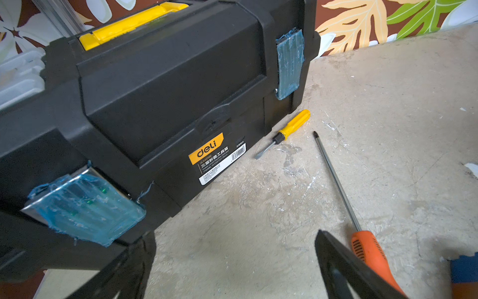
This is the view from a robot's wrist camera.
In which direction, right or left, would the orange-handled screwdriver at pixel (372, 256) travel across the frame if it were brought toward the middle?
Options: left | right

left

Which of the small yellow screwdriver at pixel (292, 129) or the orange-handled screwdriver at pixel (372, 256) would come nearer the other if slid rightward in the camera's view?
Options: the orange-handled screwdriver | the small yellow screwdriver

the small yellow screwdriver

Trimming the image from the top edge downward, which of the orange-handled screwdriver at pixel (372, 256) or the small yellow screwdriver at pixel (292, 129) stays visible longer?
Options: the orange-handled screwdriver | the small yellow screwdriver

the orange-handled screwdriver

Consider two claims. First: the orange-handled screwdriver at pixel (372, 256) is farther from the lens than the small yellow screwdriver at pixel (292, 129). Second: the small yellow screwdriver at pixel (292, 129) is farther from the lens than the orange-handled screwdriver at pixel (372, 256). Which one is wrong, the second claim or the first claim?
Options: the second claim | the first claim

the first claim

